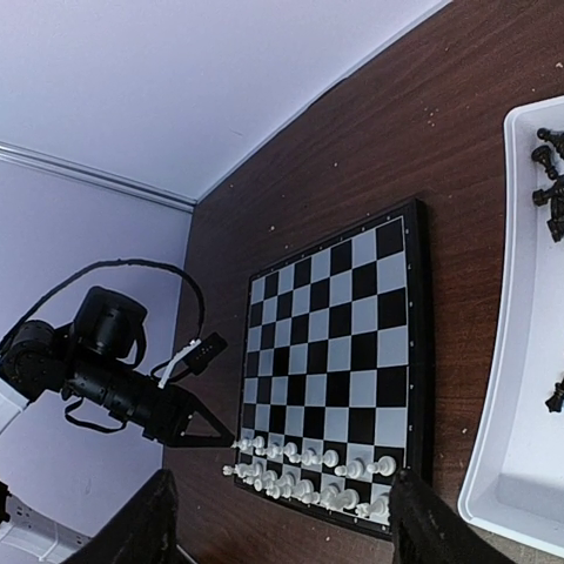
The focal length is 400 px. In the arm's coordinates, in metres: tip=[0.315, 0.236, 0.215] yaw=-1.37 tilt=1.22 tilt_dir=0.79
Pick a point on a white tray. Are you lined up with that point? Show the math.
White tray: pixel (557, 481)
Going straight down, the gripper lands at: (555, 447)
Error right in the picture ≈ -0.001 m
Error up in the picture ≈ -0.021 m
Picture right, in the arm's axes = (cos(yaw), sin(yaw)) = (cos(-1.37), sin(-1.37)) = (0.199, -0.980)
Picture up, in the arm's axes = (-sin(yaw), cos(yaw)) = (0.980, 0.199)
Move = error right * picture right + error up * picture up = -0.001 * (0.199, -0.980) + (-0.021) * (0.980, 0.199) = (-0.021, -0.003) m
New position = tip + move = (0.315, 0.236) + (-0.021, -0.003) = (0.294, 0.233) m
Length of the move = sqrt((-0.021)^2 + (-0.003)^2) = 0.021 m
Lined up (within 0.02 m)? 0.021 >= 0.02, so no
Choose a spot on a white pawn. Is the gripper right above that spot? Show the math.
White pawn: pixel (384, 467)
Going straight down, the gripper lands at: (555, 447)
Error right in the picture ≈ -0.130 m
Error up in the picture ≈ 0.006 m, ignoring height (the point only appears below the landing spot because of the viewpoint)
Picture right, in the arm's axes = (cos(yaw), sin(yaw)) = (cos(-1.37), sin(-1.37)) = (0.199, -0.980)
Picture up, in the arm's axes = (-sin(yaw), cos(yaw)) = (0.980, 0.199)
Move = error right * picture right + error up * picture up = -0.130 * (0.199, -0.980) + 0.006 * (0.980, 0.199) = (-0.020, 0.129) m
New position = tip + move = (0.315, 0.236) + (-0.020, 0.129) = (0.295, 0.365) m
Length of the move = sqrt((-0.020)^2 + 0.129^2) = 0.131 m
Lined up (within 0.02 m)? 0.131 >= 0.02, so no
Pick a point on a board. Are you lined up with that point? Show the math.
Board: pixel (337, 373)
Going straight down, the gripper lands at: (555, 447)
Error right in the picture ≈ -0.179 m
Error up in the picture ≈ 0.095 m
Picture right, in the arm's axes = (cos(yaw), sin(yaw)) = (cos(-1.37), sin(-1.37)) = (0.199, -0.980)
Picture up, in the arm's axes = (-sin(yaw), cos(yaw)) = (0.980, 0.199)
Move = error right * picture right + error up * picture up = -0.179 * (0.199, -0.980) + 0.095 * (0.980, 0.199) = (0.057, 0.194) m
New position = tip + move = (0.315, 0.236) + (0.057, 0.194) = (0.372, 0.430) m
Length of the move = sqrt(0.057^2 + 0.194^2) = 0.202 m
Lined up (within 0.02 m)? 0.202 >= 0.02, so no
